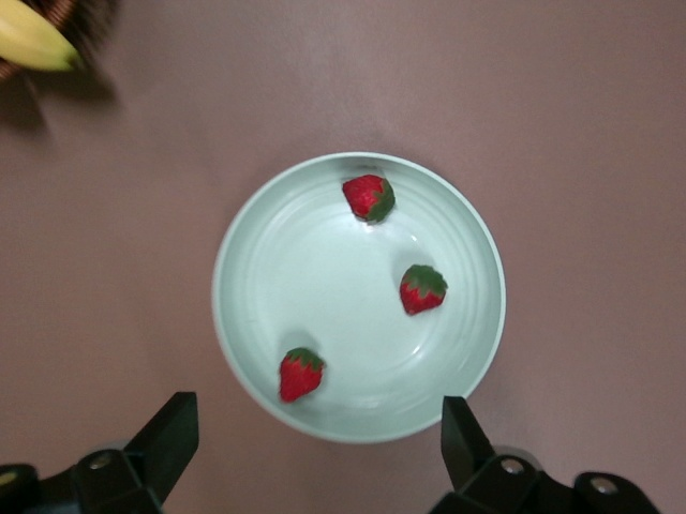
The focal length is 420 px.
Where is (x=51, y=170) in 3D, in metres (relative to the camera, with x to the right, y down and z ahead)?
(-0.231, -0.071, 0.323)

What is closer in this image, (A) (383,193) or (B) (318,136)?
(A) (383,193)

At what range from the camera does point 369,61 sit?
0.968ft

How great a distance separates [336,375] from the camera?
30.6cm

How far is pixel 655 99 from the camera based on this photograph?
0.279 metres

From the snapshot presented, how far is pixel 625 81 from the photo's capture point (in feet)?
0.920

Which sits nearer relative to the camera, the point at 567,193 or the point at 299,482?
the point at 567,193

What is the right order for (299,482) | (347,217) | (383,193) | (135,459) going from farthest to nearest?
(299,482) > (347,217) > (383,193) > (135,459)

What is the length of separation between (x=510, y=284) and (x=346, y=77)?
189 millimetres

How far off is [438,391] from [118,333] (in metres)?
0.251

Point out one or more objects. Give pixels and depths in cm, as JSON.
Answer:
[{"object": "pale mint-green round plate", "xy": [241, 320], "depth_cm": 30.3}]

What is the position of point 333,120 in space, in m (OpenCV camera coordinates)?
(-0.009, -0.102, 0.300)

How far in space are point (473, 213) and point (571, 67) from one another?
0.414ft

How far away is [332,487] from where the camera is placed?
1.050 feet

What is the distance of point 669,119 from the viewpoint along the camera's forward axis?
0.279 m

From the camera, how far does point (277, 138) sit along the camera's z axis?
1.001 ft

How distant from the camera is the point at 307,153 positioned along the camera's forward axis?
11.97 inches

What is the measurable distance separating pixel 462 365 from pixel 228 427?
0.186 m
